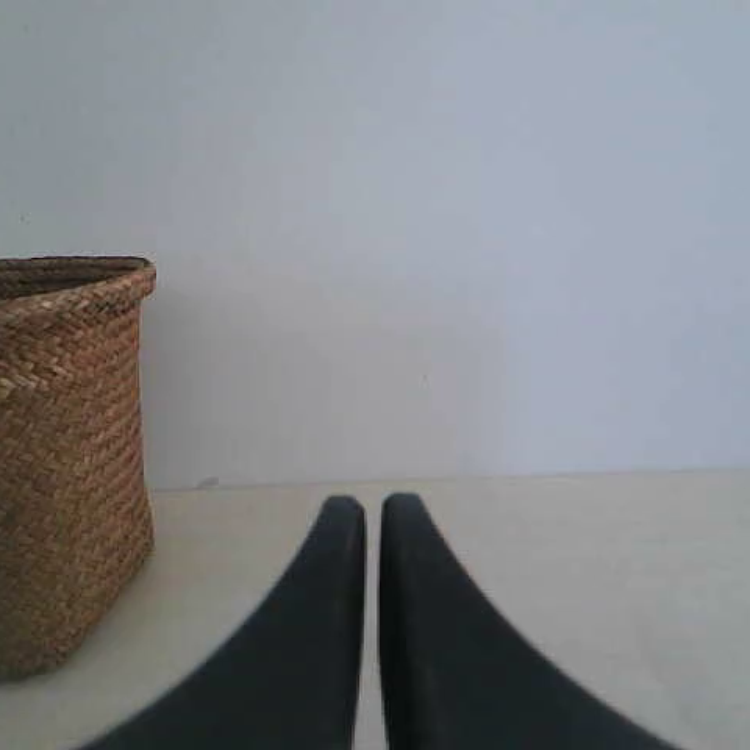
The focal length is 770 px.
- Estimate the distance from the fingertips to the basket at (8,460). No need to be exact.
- 40 centimetres
